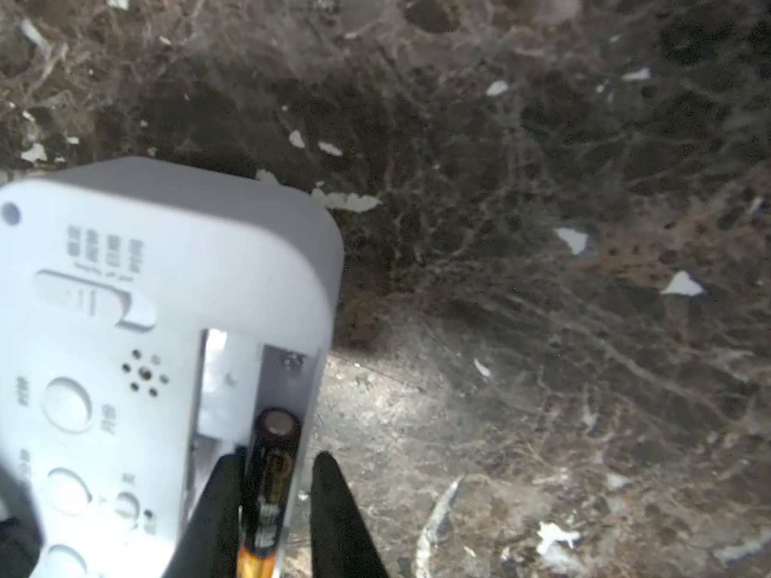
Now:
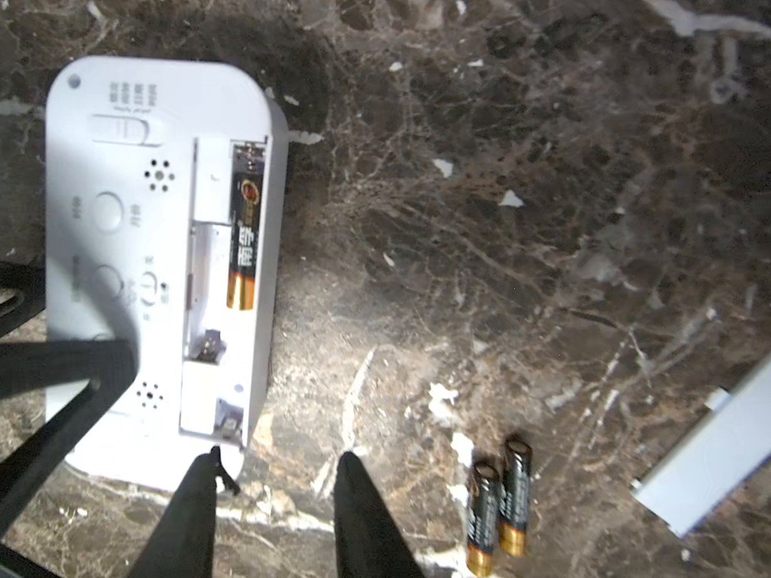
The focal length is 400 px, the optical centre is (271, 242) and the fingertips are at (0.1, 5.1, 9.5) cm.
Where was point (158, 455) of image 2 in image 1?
out of view
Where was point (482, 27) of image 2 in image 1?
[652, 12]
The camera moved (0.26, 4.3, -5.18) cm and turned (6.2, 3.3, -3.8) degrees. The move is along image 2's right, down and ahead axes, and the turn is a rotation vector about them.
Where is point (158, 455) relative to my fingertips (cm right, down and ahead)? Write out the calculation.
Same point in image 1: out of view, so can't triangulate
Estimated depth ≈ 14.1 cm
Right of the camera ≈ -4.0 cm
Down from the camera ≈ 7.0 cm
Offset = (right, down, depth) - fingertips = (-4.0, 7.0, 14.1) - (0.1, 5.1, 9.5) = (-4.1, 1.9, 4.6) cm
If I closed now, would that point be between the fingertips? no
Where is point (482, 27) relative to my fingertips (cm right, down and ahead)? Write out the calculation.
Same point in image 1: (652, 12)
Lens distortion: small
Without the rotation = (652, 12) rotated by (-6.2, -3.3, 3.8) degrees = (605, 98)
Parallax in x = 605 - 482 = 123 px
Pixels from centre = 605 - 271 = 334 px
Depth = (focal length · move right - pixels from centre · move ahead) / parallax = (400 · 0.26 - 334 · (-5.18)) / 123 = (104 - (-1730.12)) / 123 = 1834.12 / 123 = 14.9 cm
Right of the camera ≈ 7.9 cm
Down from the camera ≈ -7.5 cm
Offset = (right, down, depth) - fingertips = (7.9, -7.5, 14.9) - (0.1, 5.1, 9.5) = (7.8, -12.6, 5.4) cm
If I closed now, would that point be between the fingertips? no
